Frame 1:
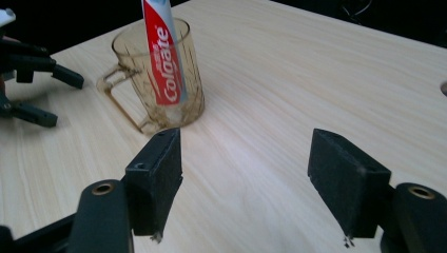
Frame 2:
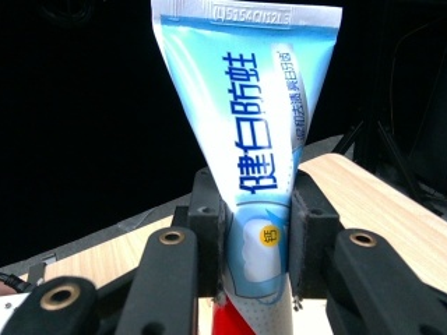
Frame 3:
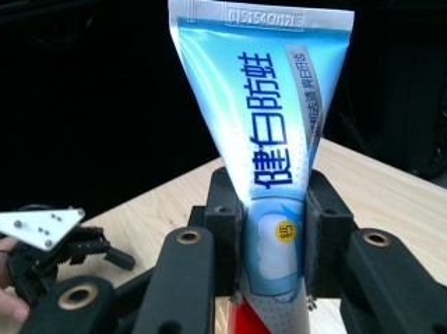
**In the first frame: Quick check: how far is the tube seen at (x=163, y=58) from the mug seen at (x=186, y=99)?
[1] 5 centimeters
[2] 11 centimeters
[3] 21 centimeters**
[1] 5 centimeters

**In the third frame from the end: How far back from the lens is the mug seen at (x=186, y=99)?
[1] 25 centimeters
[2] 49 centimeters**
[1] 25 centimeters

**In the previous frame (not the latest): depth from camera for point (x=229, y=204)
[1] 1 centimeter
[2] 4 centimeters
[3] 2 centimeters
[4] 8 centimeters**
[4] 8 centimeters

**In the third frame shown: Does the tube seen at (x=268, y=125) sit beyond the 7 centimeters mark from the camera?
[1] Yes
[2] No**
[1] Yes

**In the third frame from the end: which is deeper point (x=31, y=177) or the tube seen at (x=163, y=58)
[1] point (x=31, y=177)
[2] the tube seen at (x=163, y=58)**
[1] point (x=31, y=177)

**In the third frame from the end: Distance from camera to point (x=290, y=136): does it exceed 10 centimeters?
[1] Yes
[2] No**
[1] Yes

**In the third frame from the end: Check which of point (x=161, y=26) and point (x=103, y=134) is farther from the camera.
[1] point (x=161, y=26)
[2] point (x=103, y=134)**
[2] point (x=103, y=134)

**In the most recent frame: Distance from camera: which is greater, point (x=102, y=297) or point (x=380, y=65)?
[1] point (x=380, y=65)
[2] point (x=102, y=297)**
[1] point (x=380, y=65)

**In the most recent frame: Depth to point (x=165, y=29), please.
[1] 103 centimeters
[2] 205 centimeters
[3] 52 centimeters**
[1] 103 centimeters

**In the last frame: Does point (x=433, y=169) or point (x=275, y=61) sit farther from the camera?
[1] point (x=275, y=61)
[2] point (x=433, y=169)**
[2] point (x=433, y=169)

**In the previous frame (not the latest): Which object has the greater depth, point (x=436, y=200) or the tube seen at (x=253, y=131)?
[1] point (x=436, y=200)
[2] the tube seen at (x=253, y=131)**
[1] point (x=436, y=200)

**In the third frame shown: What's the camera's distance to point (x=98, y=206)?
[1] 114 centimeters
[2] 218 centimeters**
[1] 114 centimeters

